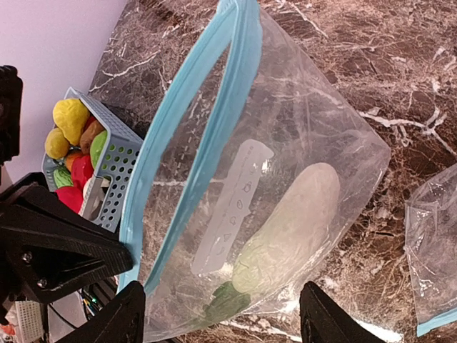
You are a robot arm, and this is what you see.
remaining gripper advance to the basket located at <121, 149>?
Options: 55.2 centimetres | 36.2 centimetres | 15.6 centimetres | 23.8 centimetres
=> 23.8 centimetres
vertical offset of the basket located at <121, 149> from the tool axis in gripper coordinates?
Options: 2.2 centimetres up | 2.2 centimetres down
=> 2.2 centimetres down
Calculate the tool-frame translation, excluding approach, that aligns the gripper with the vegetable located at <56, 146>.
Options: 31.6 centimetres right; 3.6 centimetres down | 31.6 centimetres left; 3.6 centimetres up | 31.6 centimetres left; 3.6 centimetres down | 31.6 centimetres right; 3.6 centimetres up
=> 31.6 centimetres left; 3.6 centimetres down
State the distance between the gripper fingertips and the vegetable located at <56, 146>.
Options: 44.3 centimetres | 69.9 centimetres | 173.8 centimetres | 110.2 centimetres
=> 44.3 centimetres
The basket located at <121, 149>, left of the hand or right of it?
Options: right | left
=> left
